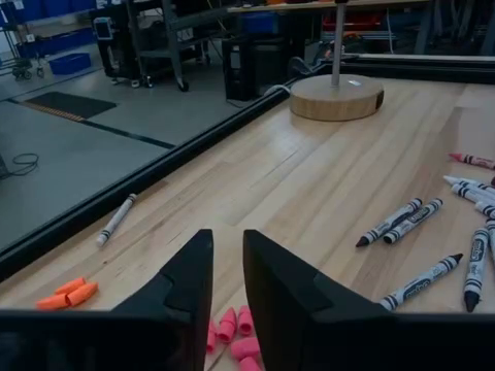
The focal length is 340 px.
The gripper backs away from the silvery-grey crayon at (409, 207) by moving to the left.
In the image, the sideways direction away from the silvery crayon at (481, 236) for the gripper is left.
